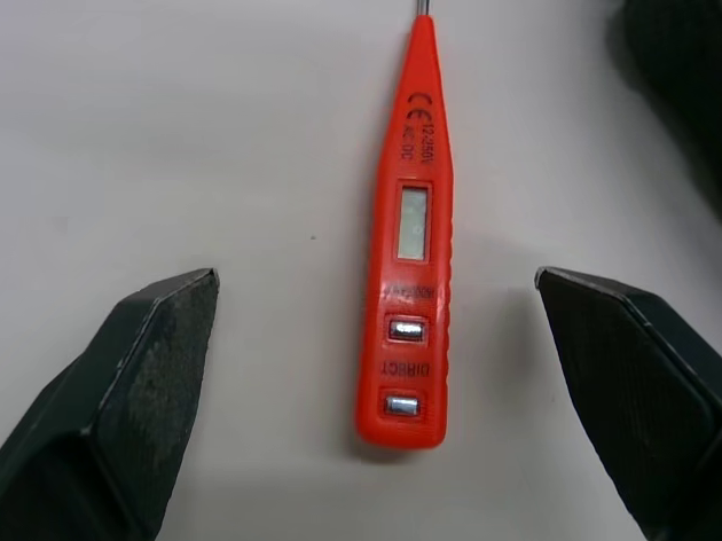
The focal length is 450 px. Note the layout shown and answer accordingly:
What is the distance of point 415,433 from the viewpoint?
8.3 cm

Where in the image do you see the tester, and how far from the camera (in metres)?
[414, 295], 0.090 metres

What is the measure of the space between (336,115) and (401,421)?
7.3 cm

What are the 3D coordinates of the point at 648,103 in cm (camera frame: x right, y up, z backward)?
(8.1, 4.7, -12.4)

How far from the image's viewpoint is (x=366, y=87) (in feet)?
0.371

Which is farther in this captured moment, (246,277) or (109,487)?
(246,277)

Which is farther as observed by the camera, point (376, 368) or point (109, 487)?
point (376, 368)

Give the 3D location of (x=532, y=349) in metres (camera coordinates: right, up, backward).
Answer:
(0.038, -0.017, -0.099)

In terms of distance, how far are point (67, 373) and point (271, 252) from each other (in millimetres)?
49

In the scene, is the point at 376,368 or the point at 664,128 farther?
the point at 664,128

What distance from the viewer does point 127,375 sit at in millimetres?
60

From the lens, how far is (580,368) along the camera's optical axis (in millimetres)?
81

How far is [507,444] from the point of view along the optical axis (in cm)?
9.2

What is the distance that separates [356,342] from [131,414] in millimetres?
48

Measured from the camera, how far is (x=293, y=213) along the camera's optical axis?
0.343 feet

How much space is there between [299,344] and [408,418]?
0.093 ft

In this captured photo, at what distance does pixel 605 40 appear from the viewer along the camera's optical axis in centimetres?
12.8

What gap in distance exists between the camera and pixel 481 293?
0.333 ft
